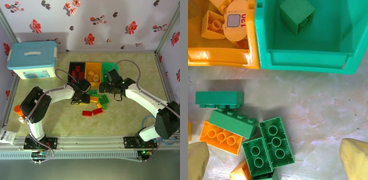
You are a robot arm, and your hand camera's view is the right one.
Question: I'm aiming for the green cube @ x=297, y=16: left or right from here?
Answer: Right

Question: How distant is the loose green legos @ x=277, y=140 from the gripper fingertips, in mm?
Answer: Approximately 114 mm

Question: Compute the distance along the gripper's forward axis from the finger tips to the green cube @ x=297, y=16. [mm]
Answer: Approximately 146 mm

